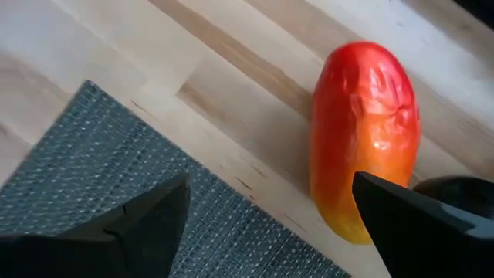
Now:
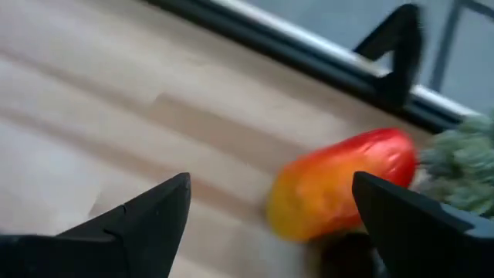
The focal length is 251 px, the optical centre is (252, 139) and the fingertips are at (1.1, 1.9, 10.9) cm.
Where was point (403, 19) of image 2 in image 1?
out of view
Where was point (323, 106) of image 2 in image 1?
[454, 33]
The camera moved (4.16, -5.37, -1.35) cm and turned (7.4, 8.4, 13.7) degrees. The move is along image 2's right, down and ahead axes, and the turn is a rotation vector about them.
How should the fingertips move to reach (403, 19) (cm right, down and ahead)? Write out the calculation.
Match in image 1: out of view, so can't triangulate
Depth by eye ~ 18.7 cm
Right of the camera ~ 11.4 cm
Down from the camera ~ -9.0 cm
From the fingertips = (right, down, depth) - fingertips = (11.4, -9.0, 18.7) - (1.1, 1.9, 10.9) = (10.3, -10.9, 7.8) cm
Between the fingers? no
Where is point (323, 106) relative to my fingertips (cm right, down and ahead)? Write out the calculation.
Match in image 1: (454, 33)
Lens distortion: small
Without the rotation = (454, 33) rotated by (-7.4, -8.4, -13.7) degrees = (369, 43)
Shift in y = 43 - 106 = -63 px
Pixels from centre = 43 - 139 = -96 px
Depth = (focal length * move down - pixels from centre * move ahead) / shift = (251 * (-5.37) - (-96) * (-1.35)) / (-63) = (-1347.87 - 129.6) / (-63) = -1477.47 / (-63) = 23.5 cm
Right of the camera = (x - centre x) * depth / focal length = (323 - 252) * 23.5 / 251 = 6.6 cm
Down from the camera = (y - centre y) * depth / focal length = (106 - 139) * 23.5 / 251 = -3.1 cm
From the fingertips = (right, down, depth) - fingertips = (6.6, -3.1, 23.5) - (1.1, 1.9, 10.9) = (5.5, -5.0, 12.6) cm
Between the fingers? no
